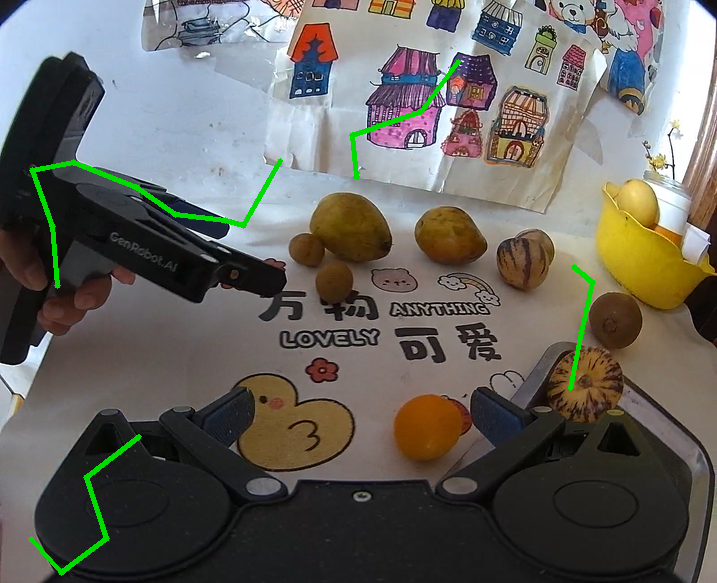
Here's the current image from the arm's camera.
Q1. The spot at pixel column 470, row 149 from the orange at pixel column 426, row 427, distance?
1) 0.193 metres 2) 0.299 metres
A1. 2) 0.299 metres

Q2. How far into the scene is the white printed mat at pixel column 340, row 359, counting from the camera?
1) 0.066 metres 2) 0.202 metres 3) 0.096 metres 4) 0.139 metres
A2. 2) 0.202 metres

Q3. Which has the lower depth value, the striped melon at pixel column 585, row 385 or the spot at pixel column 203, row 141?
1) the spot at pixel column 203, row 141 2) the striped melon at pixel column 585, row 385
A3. 2) the striped melon at pixel column 585, row 385

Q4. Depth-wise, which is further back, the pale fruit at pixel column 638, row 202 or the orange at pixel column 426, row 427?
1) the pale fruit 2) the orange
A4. 1) the pale fruit

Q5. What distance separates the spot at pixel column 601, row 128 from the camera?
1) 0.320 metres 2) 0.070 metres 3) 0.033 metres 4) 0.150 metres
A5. 1) 0.320 metres

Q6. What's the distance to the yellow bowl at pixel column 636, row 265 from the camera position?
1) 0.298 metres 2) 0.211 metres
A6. 1) 0.298 metres

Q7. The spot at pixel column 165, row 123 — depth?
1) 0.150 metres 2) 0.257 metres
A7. 2) 0.257 metres

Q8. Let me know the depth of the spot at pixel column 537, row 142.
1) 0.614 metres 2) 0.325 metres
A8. 2) 0.325 metres

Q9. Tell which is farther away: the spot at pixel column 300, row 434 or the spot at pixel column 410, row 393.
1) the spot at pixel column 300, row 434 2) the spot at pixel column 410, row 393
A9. 2) the spot at pixel column 410, row 393

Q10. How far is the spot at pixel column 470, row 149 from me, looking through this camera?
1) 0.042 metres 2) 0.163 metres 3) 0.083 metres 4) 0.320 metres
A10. 4) 0.320 metres

